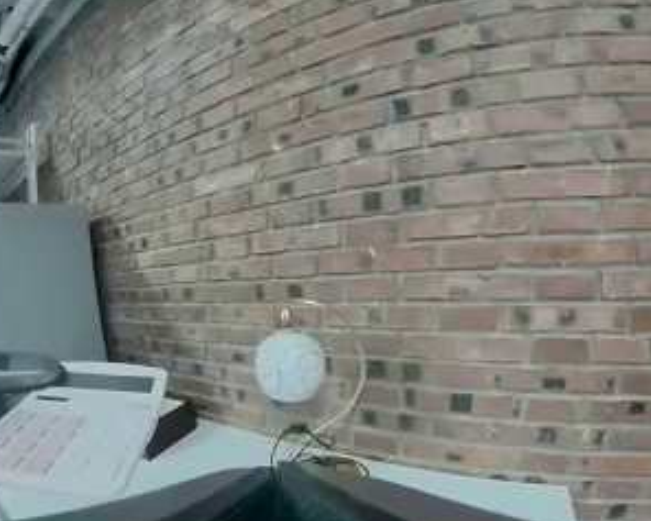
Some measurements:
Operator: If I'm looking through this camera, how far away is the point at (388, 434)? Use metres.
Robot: ~0.680 m
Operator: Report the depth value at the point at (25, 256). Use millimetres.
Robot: ~793 mm
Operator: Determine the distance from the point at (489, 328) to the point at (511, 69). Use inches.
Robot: ~18.9 in
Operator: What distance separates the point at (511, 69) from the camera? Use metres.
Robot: ~0.547 m
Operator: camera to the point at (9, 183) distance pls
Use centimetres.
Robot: ~144.1 cm
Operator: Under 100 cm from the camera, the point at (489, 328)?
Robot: yes
